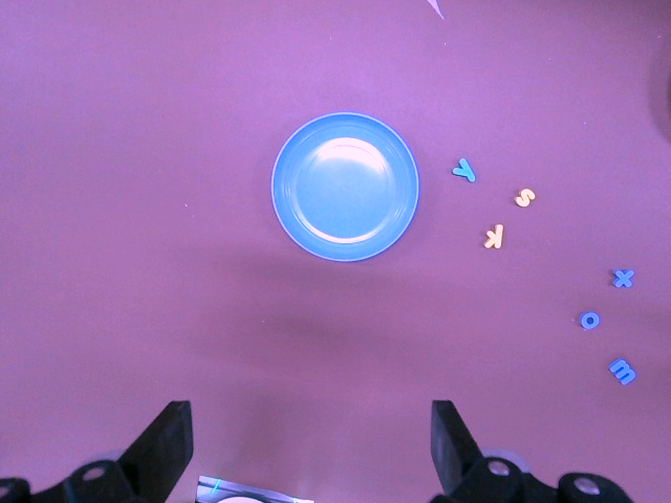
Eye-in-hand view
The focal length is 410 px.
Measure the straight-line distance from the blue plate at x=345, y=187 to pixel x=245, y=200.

14.3 centimeters

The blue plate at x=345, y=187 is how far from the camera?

56.1 centimeters

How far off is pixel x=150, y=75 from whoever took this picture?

54.9 centimeters

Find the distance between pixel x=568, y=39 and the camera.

51.6 centimeters

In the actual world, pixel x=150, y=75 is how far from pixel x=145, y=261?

26.2 centimeters

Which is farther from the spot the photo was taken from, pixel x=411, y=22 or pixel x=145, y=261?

Pixel x=145, y=261

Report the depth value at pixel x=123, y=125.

56.5 centimeters

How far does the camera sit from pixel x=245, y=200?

57.8 centimeters

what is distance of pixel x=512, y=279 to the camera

58.4 centimeters

